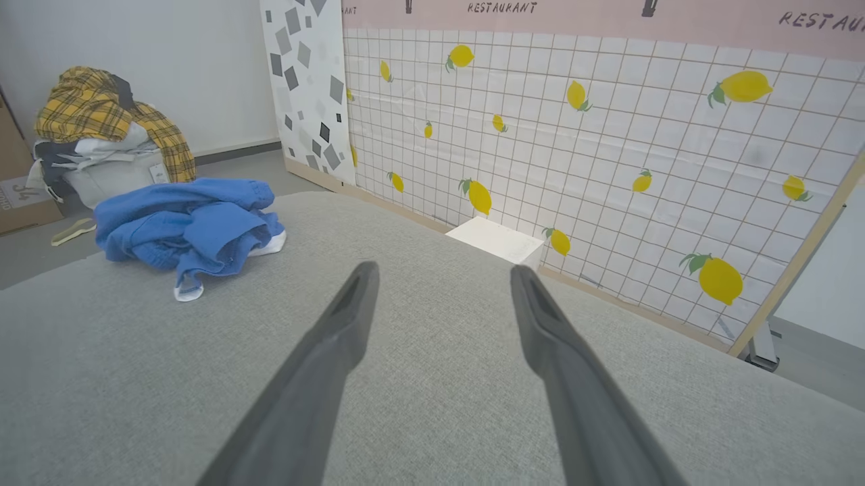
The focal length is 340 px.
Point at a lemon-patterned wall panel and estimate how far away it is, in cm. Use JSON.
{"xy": [609, 136], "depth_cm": 70.3}
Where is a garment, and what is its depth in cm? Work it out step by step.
Location: (186, 226)
Edge pixels: (113, 261), (265, 212)
Size in pixels = sqrt((265 - 113)**2 + (261 - 212)**2) = 160 px
Real size ~ 17.2 cm
Depth = focal length * real size / size in pixels = 340 * 17.2 / 160 = 36.5 cm
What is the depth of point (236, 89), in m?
1.743
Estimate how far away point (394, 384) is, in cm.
24.0
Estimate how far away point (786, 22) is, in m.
0.481
